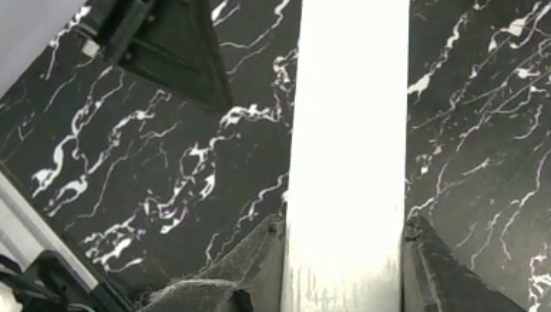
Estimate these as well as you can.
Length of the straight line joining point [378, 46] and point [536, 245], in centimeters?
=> 43.4cm
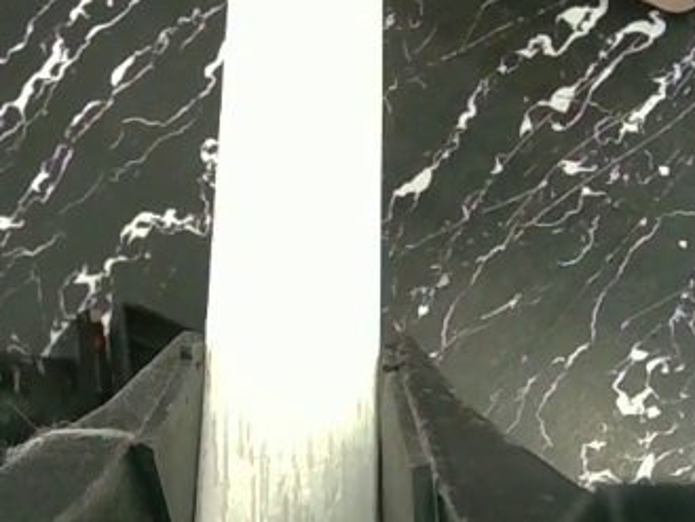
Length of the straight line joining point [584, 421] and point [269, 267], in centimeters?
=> 43.9cm
